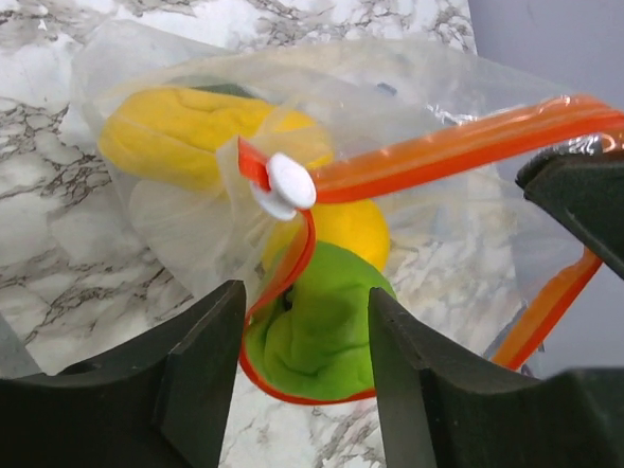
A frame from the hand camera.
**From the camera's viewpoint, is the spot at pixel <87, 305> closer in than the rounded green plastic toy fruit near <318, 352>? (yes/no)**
no

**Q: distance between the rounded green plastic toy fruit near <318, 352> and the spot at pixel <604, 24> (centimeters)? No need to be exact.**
65 centimeters

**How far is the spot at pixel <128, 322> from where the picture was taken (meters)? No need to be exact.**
0.27 meters

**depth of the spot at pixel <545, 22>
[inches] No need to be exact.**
24 inches

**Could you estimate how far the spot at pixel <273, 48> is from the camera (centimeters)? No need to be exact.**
37 centimeters

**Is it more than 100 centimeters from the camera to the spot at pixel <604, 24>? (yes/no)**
no

